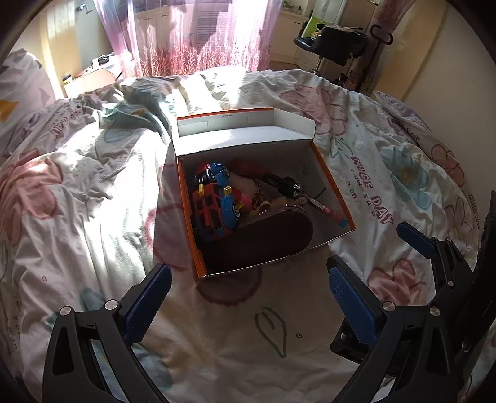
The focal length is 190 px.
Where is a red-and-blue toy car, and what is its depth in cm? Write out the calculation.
Location: (216, 210)
Edges: (192, 203), (234, 198)
Apparent size = √((234 − 192)² + (203 − 198)²) = 42 px
Actual size ≈ 5.5 cm
Distance = focal length × actual size ÷ apparent size = 190 × 5.5 ÷ 42 = 24.9 cm
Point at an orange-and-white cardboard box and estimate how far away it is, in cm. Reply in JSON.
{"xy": [274, 139], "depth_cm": 29.5}
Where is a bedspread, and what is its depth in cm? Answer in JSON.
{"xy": [90, 203], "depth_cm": 27.6}
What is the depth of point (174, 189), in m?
0.312
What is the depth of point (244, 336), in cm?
23.4
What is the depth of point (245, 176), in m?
0.297
